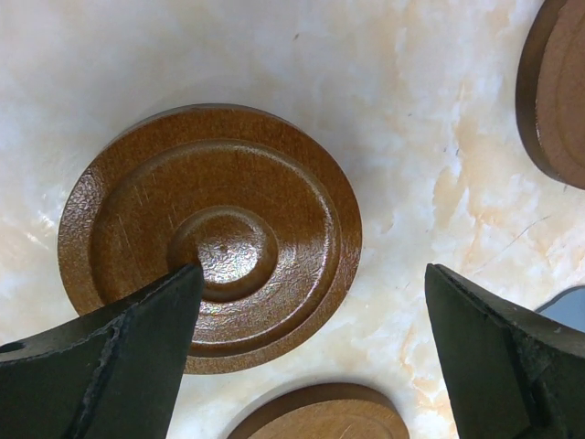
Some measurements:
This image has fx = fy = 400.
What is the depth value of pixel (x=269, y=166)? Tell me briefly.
Looks like 14.2 centimeters.
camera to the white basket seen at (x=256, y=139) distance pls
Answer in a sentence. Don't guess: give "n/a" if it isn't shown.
n/a
